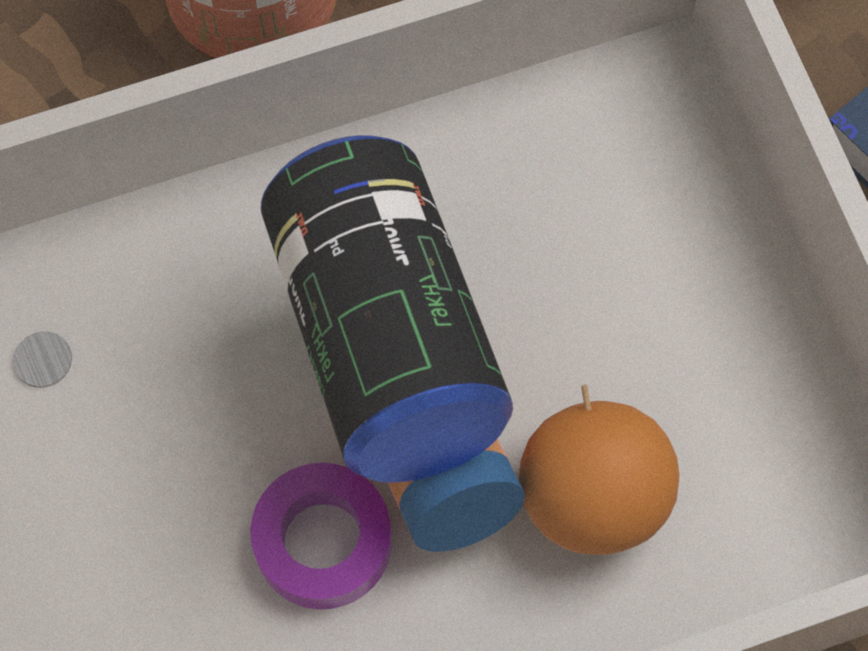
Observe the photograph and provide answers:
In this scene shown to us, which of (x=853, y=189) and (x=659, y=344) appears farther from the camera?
(x=659, y=344)

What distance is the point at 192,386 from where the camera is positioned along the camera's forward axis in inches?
32.95

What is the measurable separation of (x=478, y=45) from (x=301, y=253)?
6.45 inches

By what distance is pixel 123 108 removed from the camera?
80.4cm

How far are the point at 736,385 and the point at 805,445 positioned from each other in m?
0.039

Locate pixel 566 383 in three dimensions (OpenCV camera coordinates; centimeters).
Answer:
(5.7, 2.4, 83.6)

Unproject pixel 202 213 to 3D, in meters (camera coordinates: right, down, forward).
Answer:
(-0.102, -0.049, 0.866)

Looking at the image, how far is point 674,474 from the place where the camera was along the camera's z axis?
77.4cm

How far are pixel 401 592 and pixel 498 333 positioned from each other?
0.120m

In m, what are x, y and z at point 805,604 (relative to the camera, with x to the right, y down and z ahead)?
(0.138, 0.103, 0.728)

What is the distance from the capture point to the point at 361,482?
0.801 metres

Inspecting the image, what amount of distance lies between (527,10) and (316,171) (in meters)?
0.148

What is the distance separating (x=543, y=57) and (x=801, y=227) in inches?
5.55

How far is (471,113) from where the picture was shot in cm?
88.2

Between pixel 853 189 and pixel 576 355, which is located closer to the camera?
pixel 853 189

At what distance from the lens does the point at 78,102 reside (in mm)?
805

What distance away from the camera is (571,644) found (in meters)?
0.796

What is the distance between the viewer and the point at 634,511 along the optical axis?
76.0cm

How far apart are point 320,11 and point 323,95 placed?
51 mm

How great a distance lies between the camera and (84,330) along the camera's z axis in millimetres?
846
